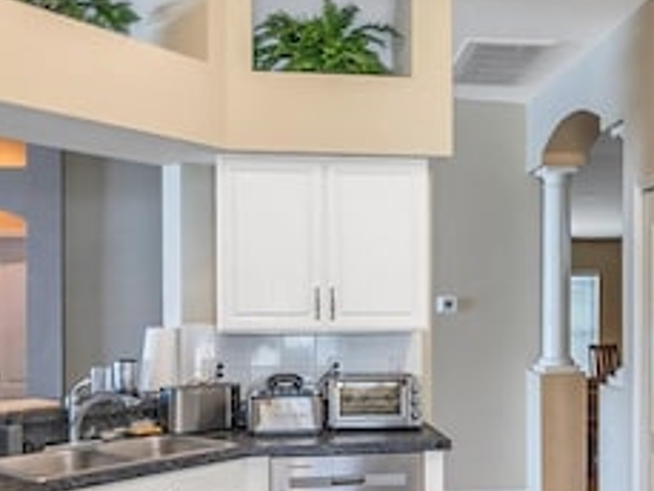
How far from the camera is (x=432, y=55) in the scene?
12.9 feet

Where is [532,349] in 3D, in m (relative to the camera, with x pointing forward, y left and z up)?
(6.23, -1.57, -0.80)

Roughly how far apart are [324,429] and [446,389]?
2.61 m

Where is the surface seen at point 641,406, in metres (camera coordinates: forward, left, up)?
(4.32, -1.68, -0.87)

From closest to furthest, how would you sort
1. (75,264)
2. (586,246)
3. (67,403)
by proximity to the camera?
1. (67,403)
2. (75,264)
3. (586,246)

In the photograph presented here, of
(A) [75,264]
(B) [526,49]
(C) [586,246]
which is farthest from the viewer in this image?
(C) [586,246]

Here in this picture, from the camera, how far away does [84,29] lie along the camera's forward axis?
330 centimetres

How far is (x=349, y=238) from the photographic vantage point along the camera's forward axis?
387 cm

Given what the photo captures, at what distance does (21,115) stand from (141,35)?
3.43 feet

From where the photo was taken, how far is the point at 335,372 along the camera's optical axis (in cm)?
385

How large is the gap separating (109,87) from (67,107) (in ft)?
0.69

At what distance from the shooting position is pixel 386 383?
372cm

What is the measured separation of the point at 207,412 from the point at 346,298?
80 centimetres

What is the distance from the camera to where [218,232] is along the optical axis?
3.81 meters

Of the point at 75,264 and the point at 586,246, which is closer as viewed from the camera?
the point at 75,264

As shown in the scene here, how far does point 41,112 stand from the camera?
10.4 feet

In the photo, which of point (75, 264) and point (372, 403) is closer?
point (372, 403)

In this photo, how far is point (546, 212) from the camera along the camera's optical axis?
20.2 feet

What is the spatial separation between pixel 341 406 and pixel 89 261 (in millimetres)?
3325

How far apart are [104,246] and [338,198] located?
310cm

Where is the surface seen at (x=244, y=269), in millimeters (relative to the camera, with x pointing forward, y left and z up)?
(3811, 357, -122)

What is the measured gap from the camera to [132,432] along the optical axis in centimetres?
355

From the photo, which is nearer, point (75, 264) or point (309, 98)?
point (309, 98)
